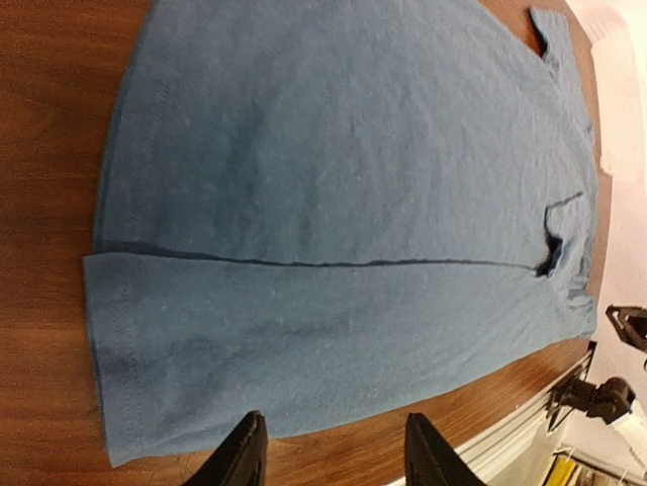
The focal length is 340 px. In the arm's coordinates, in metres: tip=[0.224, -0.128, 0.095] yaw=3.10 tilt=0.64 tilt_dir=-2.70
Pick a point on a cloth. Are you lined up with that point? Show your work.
Cloth: at (347, 207)
Going straight down, the gripper lands at: (239, 336)
Gap right in the image ≈ 0.068 m
Gap up in the image ≈ 0.065 m
Image right, in the arm's axes = (cos(yaw), sin(yaw)) = (cos(3.10), sin(3.10)) = (-0.999, 0.042)
Image up, in the arm's axes = (-sin(yaw), cos(yaw)) = (-0.042, -0.999)
Move = gap right × image right + gap up × image up = 0.068 × (-0.999, 0.042) + 0.065 × (-0.042, -0.999) = (-0.071, -0.062) m
Goal = tip + move = (0.224, -0.128) + (-0.071, -0.062) = (0.153, -0.190) m
Length of the move = √((-0.071)² + (-0.062)²) = 0.094 m
Lined up (within 0.02 m)? 0.094 ≥ 0.02, so no
